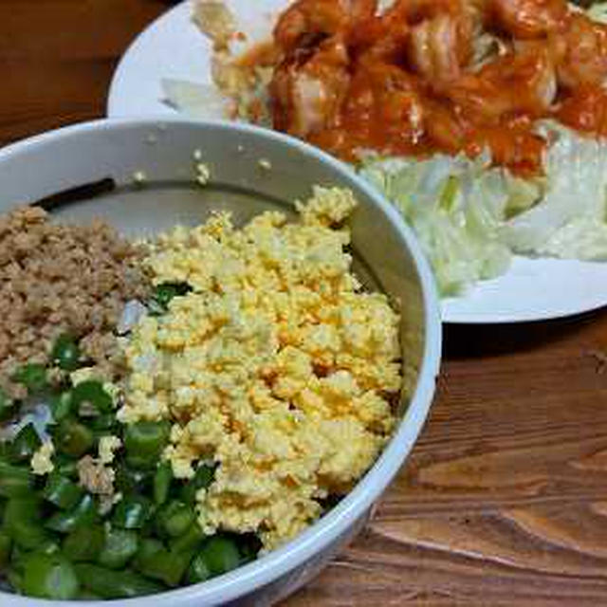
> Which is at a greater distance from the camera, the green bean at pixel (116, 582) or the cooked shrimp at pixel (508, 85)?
the cooked shrimp
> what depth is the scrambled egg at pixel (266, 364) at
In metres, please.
0.389 metres
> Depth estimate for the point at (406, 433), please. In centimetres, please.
37.3 centimetres
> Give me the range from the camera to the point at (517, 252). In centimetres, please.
51.0 centimetres
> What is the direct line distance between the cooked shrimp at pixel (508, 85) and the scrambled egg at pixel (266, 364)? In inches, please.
7.9 inches
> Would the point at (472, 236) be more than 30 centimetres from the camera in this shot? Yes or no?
yes
